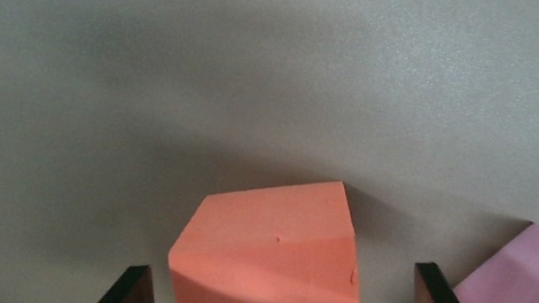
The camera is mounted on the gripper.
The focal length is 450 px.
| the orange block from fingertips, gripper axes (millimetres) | left: 5, up: 13, back: 22 |
